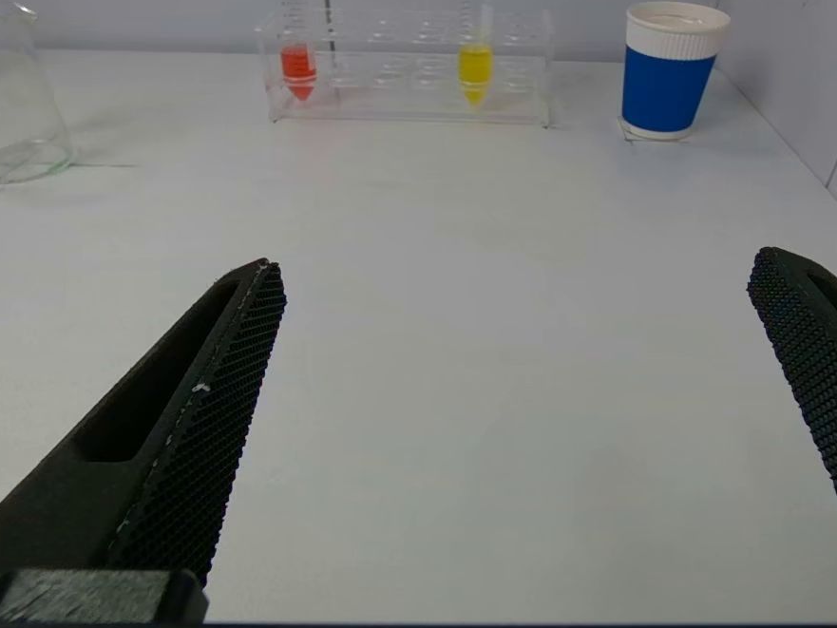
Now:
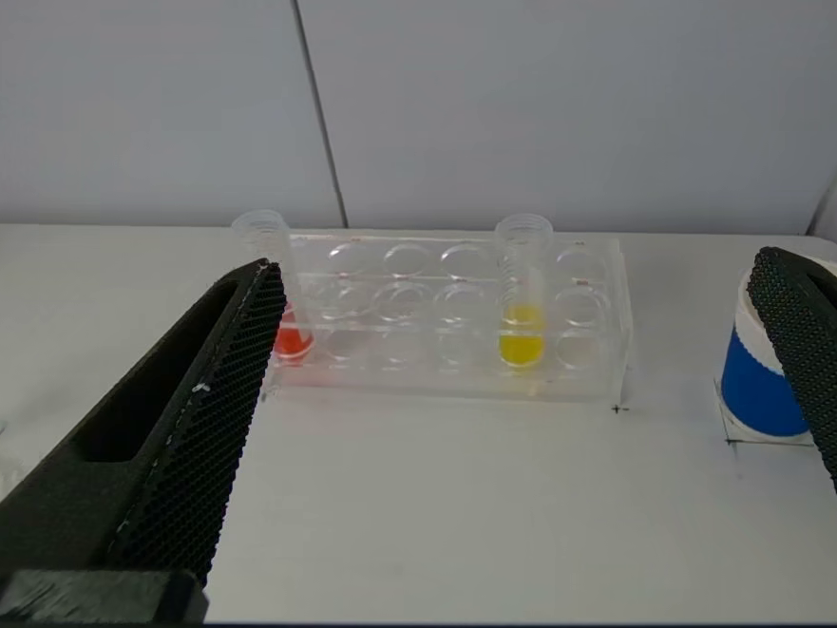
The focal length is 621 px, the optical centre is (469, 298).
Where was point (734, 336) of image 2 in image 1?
[628, 50]
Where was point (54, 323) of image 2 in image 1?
[95, 91]
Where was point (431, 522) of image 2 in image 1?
[408, 168]
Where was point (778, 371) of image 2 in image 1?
[654, 51]
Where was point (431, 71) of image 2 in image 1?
out of view
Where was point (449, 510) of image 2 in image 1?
[422, 164]
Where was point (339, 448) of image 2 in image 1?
[336, 141]
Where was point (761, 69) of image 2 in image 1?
out of view
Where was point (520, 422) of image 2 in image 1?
[474, 131]
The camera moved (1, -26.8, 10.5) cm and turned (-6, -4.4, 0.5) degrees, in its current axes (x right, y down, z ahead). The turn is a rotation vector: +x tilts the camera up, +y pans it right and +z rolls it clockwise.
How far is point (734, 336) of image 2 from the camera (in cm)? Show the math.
In image 1: (628, 50)
Lens distortion: small
Without the rotation = (628, 50) rotated by (6, 4.4, -0.5) degrees = (687, -38)
Parallax in y = -38 - 336 = -374 px
Pixels from centre = -38 - 298 = -336 px
Depth = (focal length * move down - pixels from centre * move ahead) / parallax = (621 * (-26.8) - (-336) * 10.5) / (-374) = (-16642.8 - (-3528)) / (-374) = -13114.8 / (-374) = 35.1 cm
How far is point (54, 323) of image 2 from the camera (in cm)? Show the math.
In image 1: (95, 91)
Lens distortion: small
Without the rotation = (95, 91) rotated by (6, 4.4, -0.5) degrees = (142, 30)
Parallax in y = 30 - 323 = -293 px
Pixels from centre = 30 - 298 = -268 px
Depth = (focal length * move down - pixels from centre * move ahead) / parallax = (621 * (-26.8) - (-268) * 10.5) / (-293) = (-16642.8 - (-2814)) / (-293) = -13828.8 / (-293) = 47.2 cm
